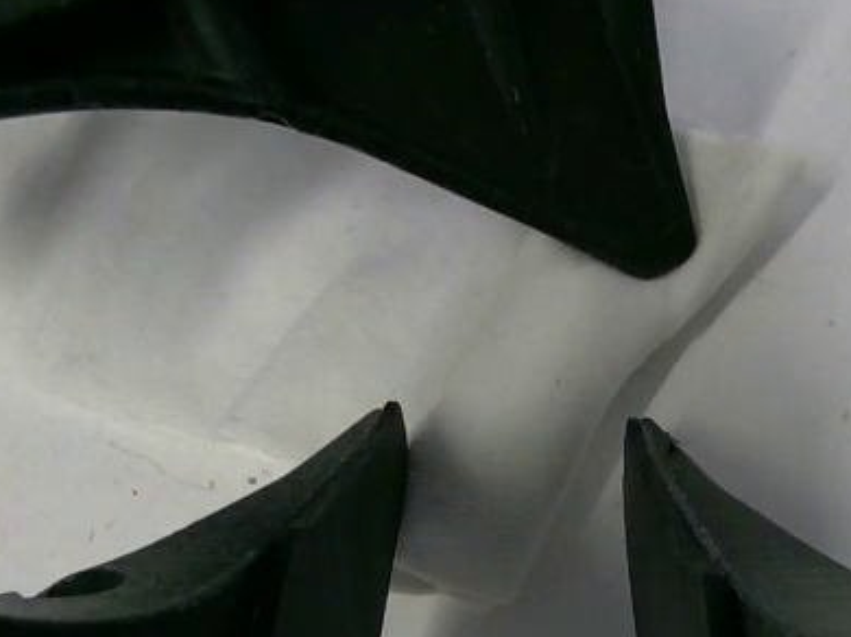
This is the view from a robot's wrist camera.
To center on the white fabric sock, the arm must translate left.
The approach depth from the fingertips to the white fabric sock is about 5.2 centimeters.
